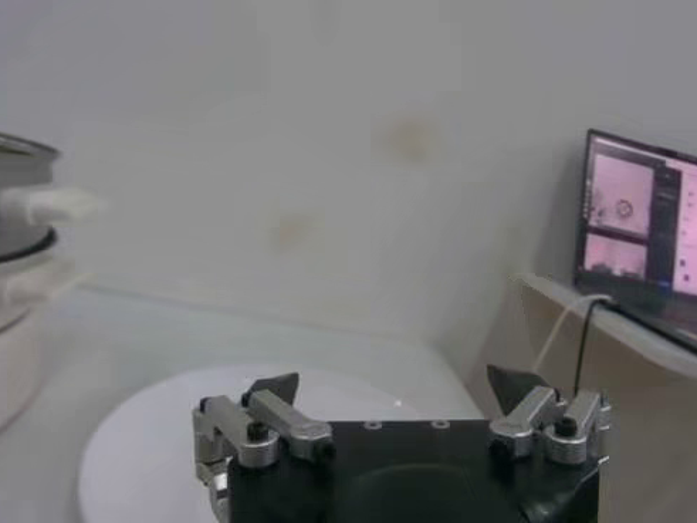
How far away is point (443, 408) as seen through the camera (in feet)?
1.894

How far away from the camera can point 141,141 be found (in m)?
0.689

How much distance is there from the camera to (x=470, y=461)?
0.141m

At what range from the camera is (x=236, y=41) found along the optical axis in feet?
2.234

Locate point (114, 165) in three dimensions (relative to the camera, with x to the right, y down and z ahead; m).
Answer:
(-0.337, -0.138, 0.693)

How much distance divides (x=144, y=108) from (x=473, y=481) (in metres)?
0.697

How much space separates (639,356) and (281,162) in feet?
1.782

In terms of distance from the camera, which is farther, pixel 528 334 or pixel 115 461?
pixel 528 334

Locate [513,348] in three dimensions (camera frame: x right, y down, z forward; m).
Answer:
(0.302, 0.160, 0.837)

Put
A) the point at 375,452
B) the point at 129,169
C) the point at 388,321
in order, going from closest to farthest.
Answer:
1. the point at 375,452
2. the point at 129,169
3. the point at 388,321

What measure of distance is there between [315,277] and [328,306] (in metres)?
0.052

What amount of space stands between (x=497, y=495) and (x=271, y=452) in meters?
0.068

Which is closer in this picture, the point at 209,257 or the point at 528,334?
the point at 209,257

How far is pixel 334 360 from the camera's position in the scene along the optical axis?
0.649m

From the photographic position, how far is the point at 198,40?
2.205 feet

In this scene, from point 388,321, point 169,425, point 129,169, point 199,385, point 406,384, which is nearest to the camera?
point 169,425

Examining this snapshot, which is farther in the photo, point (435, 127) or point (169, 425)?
point (435, 127)

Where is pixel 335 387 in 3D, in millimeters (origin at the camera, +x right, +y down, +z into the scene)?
(-14, 143, 533)

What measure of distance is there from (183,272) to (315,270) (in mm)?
202

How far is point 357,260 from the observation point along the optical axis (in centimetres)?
76.7

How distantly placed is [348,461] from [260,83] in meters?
0.654

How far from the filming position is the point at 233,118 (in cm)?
70.2

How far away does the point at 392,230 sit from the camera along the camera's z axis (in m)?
0.768
